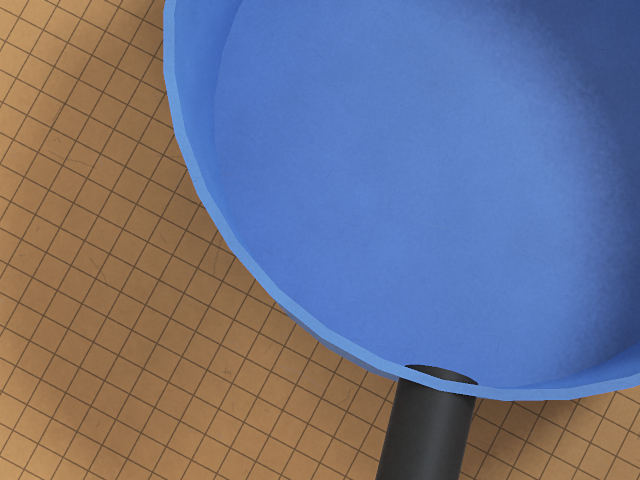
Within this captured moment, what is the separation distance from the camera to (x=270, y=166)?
1.739ft

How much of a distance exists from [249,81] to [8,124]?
8.6cm

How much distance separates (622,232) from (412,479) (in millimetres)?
161

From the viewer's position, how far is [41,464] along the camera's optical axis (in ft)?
1.714

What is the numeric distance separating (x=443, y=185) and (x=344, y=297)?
2.04 inches

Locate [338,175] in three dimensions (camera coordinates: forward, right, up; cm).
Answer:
(53.0, 0.6, 2.2)

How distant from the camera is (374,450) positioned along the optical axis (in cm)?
52.2

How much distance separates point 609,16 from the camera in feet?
1.758

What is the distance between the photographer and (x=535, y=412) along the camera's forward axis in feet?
1.718

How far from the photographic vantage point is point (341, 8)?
0.537 m

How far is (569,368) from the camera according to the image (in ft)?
1.711

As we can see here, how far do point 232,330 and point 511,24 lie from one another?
0.474 ft

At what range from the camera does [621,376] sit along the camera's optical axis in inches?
16.64

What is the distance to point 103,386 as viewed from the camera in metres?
0.526

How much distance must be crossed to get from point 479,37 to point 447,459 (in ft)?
0.601

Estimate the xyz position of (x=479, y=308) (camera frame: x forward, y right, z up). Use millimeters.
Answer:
(524, 55, -23)

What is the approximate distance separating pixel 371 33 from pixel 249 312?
0.106m

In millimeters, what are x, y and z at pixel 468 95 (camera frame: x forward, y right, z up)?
(533, 52, 50)
